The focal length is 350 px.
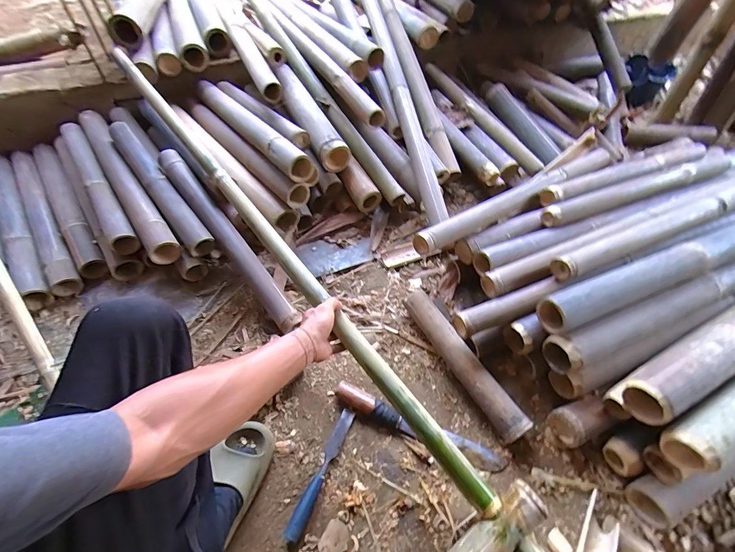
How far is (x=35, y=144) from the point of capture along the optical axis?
1019mm

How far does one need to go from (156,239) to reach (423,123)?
83.2 centimetres

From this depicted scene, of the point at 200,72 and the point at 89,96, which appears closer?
the point at 89,96

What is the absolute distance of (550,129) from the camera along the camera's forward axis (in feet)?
4.122

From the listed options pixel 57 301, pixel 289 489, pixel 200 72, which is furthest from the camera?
pixel 200 72

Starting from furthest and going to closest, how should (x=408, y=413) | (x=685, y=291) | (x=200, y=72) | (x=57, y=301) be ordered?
(x=200, y=72) > (x=57, y=301) > (x=685, y=291) > (x=408, y=413)

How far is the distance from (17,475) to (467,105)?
1343 millimetres

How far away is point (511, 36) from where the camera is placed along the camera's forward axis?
4.607 feet

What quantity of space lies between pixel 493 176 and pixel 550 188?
18.3 centimetres

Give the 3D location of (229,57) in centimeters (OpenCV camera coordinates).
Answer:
(-43.9, -69.4, 110.5)

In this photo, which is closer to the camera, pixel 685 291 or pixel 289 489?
pixel 289 489

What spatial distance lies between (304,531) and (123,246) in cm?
69.3

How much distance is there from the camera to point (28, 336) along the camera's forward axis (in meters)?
0.661

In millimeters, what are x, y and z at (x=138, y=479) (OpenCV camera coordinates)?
(-202, 179, 304)

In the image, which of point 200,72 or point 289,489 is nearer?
point 289,489

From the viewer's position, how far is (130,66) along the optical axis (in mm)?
757

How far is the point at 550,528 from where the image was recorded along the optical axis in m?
0.591

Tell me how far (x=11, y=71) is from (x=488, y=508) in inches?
59.96

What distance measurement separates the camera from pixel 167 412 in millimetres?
336

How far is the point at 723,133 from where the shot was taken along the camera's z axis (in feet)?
4.319

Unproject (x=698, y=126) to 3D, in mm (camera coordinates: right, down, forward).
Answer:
(1260, -568, 1324)

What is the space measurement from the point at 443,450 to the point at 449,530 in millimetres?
163

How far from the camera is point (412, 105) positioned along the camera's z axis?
105.4 cm
